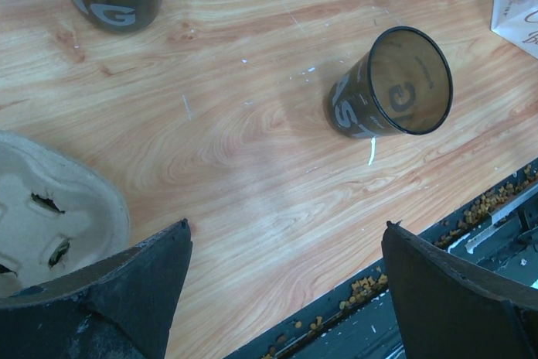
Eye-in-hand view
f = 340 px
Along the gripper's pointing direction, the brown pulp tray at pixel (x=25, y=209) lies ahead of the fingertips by 1.5 inches.
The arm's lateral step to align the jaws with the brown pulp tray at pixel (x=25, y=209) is 6.4 inches to the left.
